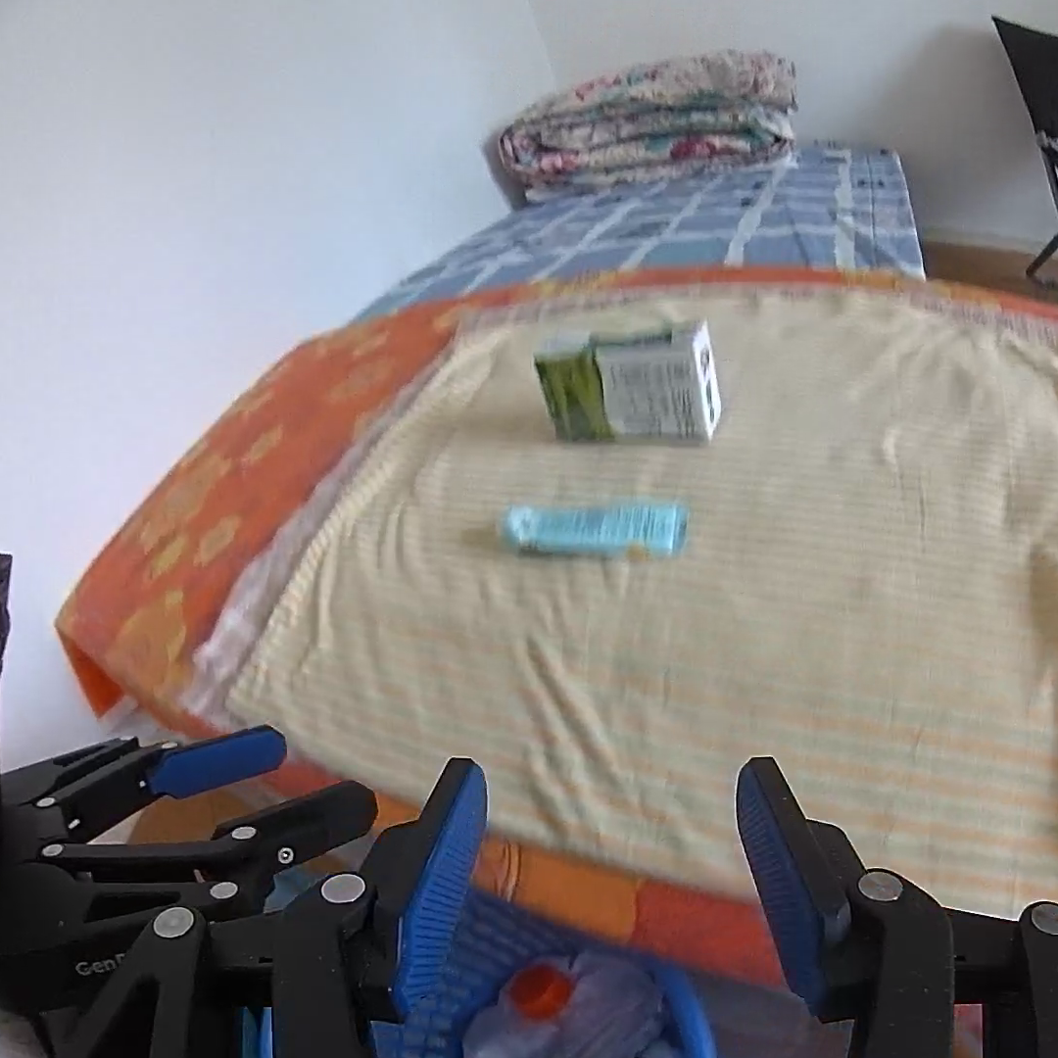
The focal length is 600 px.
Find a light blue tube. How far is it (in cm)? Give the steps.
Location: (596, 531)
Edge pixels: (500, 530), (687, 527)
Size in the image = sqrt((687 - 500)^2 + (530 - 527)^2) = 187 px
Physical size: about 10.4 cm
Depth = focal length * physical size / size in the image = 600 * 10.4 / 187 = 33.4 cm
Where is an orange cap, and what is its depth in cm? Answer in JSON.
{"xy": [539, 988], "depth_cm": 41.3}
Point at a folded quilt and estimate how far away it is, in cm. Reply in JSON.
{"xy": [649, 114], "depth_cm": 104.5}
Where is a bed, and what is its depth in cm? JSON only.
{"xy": [212, 495], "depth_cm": 58.3}
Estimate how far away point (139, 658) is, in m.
0.423
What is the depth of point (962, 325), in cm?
40.2
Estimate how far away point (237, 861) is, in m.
0.122
